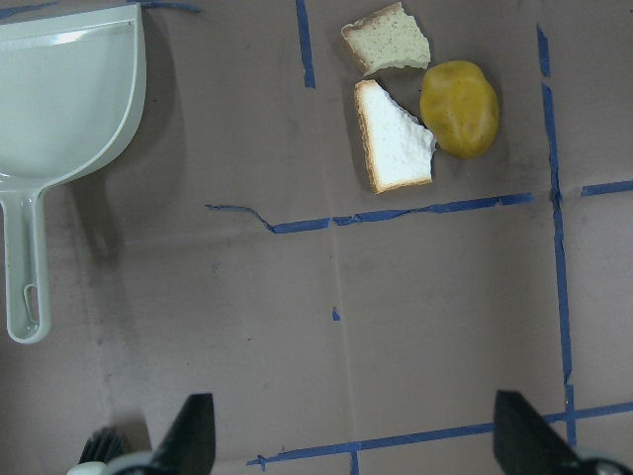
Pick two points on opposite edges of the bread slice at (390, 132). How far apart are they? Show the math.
Physical size ≈ 6.1 cm
Opposite edges: (362, 138), (424, 127)
Apparent size = sqrt((424 - 362)^2 + (138 - 127)^2) = 63 px
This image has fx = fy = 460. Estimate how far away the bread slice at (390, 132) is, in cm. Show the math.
Distance from the camera = focal length * physical size / apparent size = 460 * 6.1 / 63 = 44.5 cm
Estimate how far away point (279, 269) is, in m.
0.469
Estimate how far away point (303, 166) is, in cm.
46.1
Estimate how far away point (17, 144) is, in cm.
44.7
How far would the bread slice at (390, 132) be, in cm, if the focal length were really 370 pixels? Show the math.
Distance from the camera = focal length * physical size / apparent size = 370 * 6.1 / 63 = 35.8 cm
